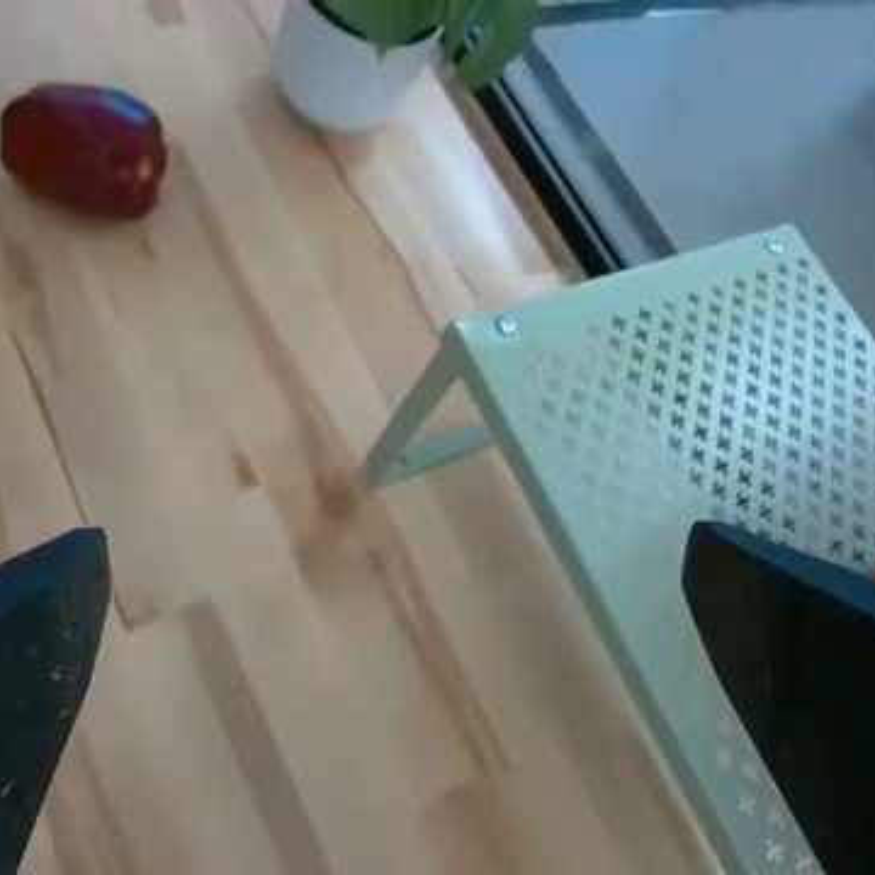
Q1. Which image direction, left or right, takes a centred tool away from the glossy red fruit at (86, 154)?
A) left
B) right
A1. B) right

Q2. If the frame stays fixed, which way must the picture move to put the glossy red fruit at (86, 154) in the centre, right or left?
A) right
B) left
A2. A) right

